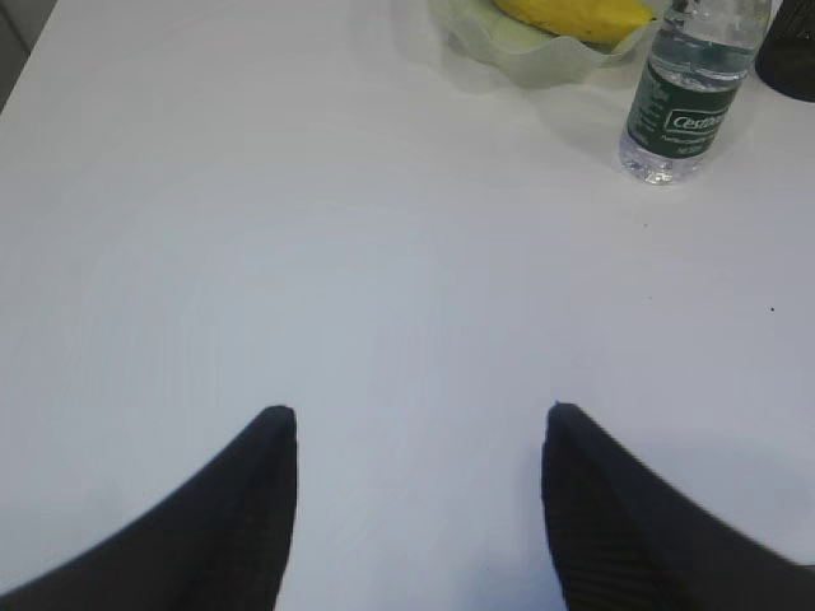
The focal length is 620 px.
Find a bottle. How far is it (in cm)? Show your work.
Location: (708, 38)
Edge pixels: (646, 64), (731, 101)
Size in pixels = √((731 - 646)² + (101 - 64)²) = 93 px
Real size ≈ 5.8 cm
Depth = focal length × real size / size in pixels = 620 × 5.8 / 93 = 38.7 cm
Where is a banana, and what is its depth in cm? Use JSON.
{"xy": [604, 22], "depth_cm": 52.4}
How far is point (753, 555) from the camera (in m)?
0.071
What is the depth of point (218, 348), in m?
0.388
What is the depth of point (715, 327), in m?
0.387
